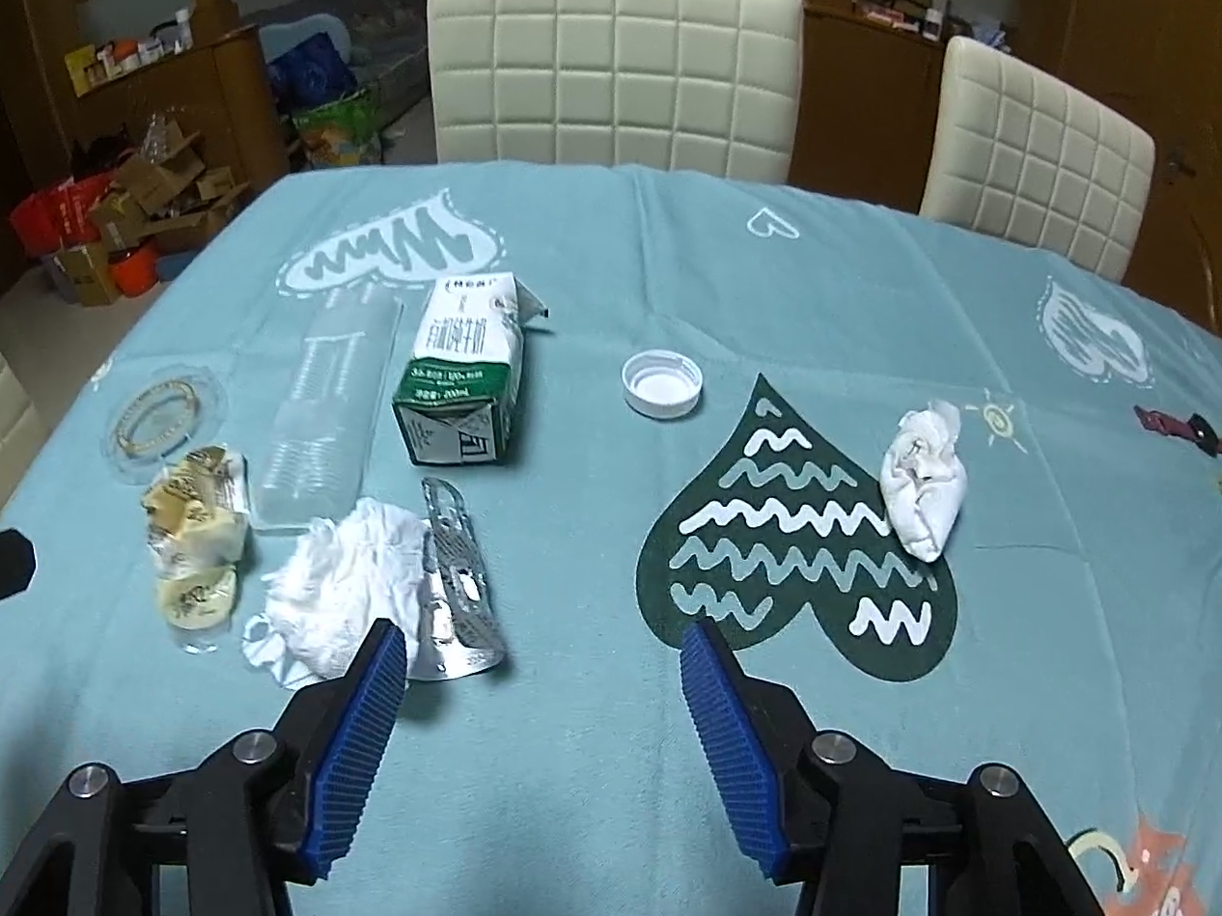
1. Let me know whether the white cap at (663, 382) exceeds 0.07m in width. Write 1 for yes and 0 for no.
0
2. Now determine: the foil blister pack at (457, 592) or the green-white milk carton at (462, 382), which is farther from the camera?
The green-white milk carton is farther.
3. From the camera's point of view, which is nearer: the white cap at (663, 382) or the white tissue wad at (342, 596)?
Should be the white tissue wad.
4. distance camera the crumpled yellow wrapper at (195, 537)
Roughly 21.3cm from the viewpoint.
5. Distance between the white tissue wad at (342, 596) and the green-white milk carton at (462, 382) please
My estimate is 10.2cm.
